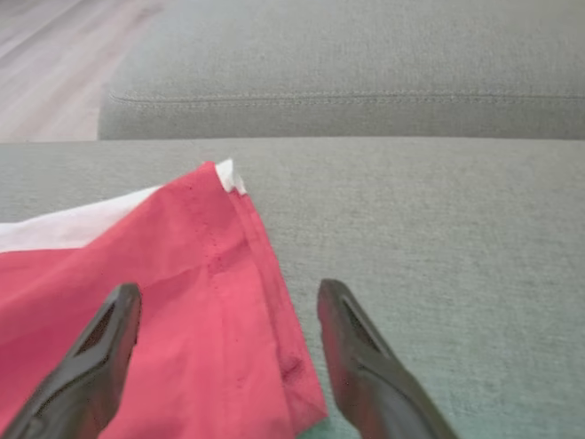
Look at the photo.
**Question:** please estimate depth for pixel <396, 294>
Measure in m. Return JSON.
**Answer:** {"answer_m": 0.171}

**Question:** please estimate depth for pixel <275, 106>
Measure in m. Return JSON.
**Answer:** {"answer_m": 0.414}

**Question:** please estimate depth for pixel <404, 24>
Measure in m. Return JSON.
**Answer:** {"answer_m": 0.449}

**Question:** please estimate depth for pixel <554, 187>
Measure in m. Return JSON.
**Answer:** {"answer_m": 0.234}

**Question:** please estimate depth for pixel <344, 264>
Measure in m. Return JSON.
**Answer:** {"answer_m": 0.184}

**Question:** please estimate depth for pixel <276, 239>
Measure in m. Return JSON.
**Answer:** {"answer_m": 0.197}

